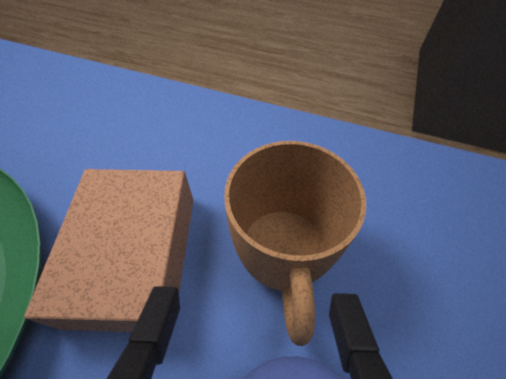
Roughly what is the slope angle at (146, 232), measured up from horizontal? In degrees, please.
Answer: 0°
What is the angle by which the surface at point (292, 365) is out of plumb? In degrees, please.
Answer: 28°
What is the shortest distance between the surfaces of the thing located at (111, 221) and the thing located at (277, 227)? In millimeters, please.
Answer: 33 millimetres
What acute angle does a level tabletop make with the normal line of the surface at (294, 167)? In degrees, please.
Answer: 2°
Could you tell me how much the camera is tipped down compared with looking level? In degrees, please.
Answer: 57°
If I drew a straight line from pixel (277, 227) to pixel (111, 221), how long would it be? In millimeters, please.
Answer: 109 millimetres
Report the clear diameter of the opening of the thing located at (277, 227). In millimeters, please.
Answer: 66 millimetres
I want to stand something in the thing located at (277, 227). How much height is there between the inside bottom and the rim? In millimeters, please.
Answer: 68 millimetres
